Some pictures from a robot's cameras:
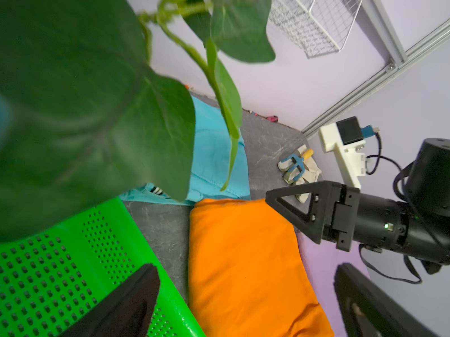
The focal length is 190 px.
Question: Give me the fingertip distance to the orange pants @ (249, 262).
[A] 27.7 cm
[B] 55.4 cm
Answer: A

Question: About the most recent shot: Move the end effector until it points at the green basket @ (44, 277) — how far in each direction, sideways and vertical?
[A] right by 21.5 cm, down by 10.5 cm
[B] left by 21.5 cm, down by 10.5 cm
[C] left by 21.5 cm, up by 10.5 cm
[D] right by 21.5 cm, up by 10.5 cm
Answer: B

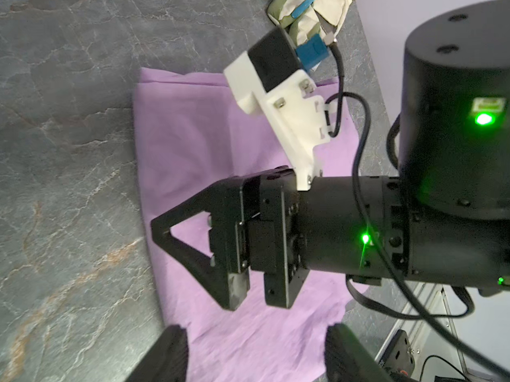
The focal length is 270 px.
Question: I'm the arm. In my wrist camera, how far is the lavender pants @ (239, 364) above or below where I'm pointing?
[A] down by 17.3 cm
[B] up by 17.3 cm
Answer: A

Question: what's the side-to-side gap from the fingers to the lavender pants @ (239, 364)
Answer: Left by 1.1 cm

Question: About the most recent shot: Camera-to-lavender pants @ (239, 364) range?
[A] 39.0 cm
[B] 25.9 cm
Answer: B

